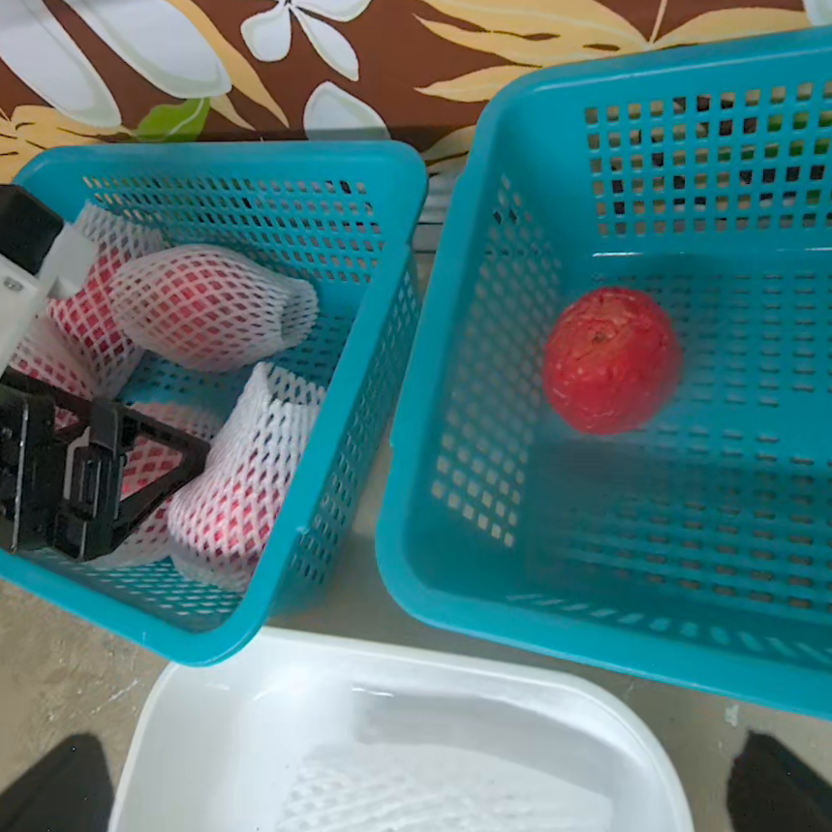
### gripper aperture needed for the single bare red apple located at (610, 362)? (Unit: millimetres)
67 millimetres

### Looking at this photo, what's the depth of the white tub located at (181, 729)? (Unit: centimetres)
32.5 centimetres

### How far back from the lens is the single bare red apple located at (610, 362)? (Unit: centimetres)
30.3 centimetres

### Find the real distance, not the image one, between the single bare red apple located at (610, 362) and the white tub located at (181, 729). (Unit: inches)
10.5 inches

